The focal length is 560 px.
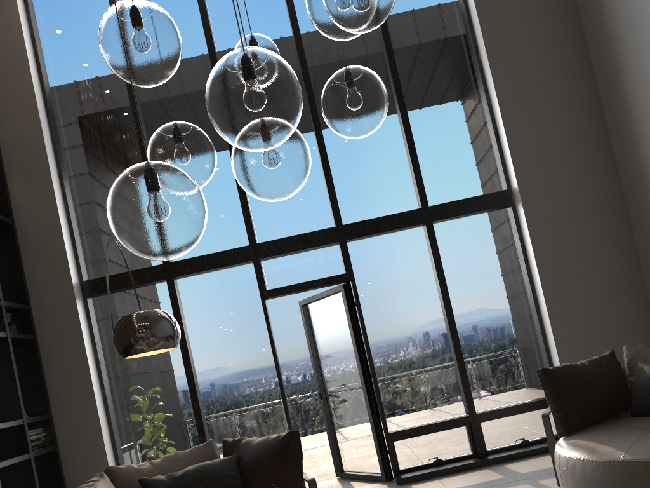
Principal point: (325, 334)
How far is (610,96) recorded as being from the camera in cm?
511

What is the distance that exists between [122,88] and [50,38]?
0.90 metres

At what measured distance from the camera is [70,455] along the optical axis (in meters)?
5.13

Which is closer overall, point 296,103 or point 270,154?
point 296,103

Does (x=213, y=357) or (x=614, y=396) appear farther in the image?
(x=213, y=357)

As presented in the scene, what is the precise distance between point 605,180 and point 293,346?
18.2 m

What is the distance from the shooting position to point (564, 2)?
5.32m

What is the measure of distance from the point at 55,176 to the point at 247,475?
3.64 metres

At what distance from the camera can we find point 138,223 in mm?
1263

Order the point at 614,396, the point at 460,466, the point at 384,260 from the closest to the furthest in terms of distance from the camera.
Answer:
1. the point at 614,396
2. the point at 460,466
3. the point at 384,260

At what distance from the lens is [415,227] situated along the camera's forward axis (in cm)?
552

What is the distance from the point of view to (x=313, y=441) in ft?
30.3

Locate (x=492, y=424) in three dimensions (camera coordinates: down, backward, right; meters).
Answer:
(0.87, -5.38, 1.62)

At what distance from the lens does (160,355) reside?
5440 mm

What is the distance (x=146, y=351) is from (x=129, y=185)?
58.3 inches

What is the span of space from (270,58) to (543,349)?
473 centimetres

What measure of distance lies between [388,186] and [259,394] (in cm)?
241

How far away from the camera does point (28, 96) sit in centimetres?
528

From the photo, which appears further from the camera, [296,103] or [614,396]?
[614,396]

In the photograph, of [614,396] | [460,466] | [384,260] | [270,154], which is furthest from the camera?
[384,260]

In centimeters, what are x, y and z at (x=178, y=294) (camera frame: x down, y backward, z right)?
(-39, -541, -143)

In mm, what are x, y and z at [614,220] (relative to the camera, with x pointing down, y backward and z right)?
(-1074, -5223, 2724)

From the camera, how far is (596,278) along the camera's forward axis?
5199mm
